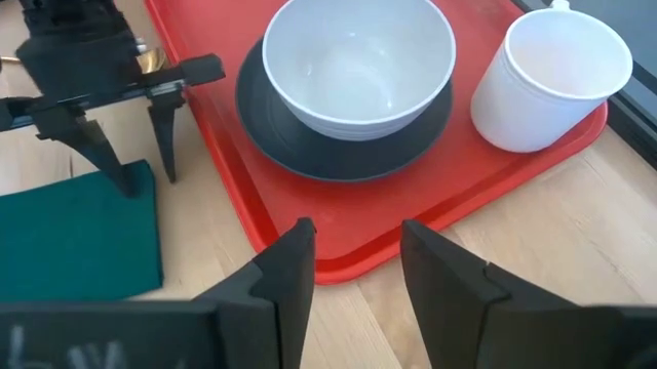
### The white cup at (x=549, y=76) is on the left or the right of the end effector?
Right.

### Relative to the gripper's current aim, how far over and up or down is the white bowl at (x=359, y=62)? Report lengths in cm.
2.2 centimeters right, 5.3 centimeters up.

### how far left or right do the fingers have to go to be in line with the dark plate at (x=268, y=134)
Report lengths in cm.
6.2 centimeters left.

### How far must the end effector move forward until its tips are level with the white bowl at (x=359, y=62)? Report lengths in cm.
Approximately 24.8 centimeters.

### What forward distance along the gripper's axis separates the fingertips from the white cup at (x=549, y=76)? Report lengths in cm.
Approximately 18.0 centimeters.

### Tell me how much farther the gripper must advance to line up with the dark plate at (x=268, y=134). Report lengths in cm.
Approximately 19.8 centimeters.

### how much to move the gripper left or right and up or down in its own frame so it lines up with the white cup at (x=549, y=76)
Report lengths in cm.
16.7 centimeters right, 4.4 centimeters up.

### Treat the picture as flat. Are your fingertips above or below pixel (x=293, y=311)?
Above.

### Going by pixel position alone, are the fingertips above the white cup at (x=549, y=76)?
No.

